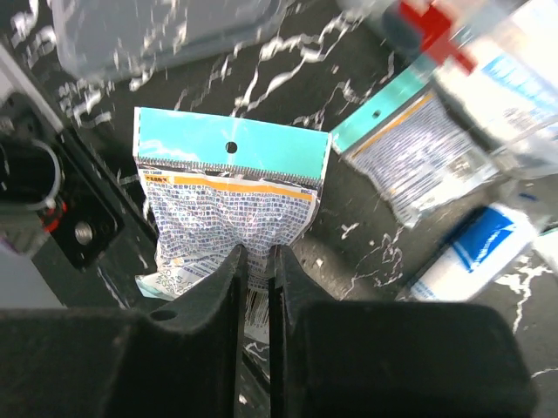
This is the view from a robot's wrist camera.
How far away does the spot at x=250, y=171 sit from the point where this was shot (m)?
0.139 m

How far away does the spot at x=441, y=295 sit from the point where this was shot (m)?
0.216 m

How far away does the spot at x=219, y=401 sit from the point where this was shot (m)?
0.072 m

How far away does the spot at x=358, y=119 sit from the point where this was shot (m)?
0.257 m

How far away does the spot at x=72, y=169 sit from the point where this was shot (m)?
0.333 m

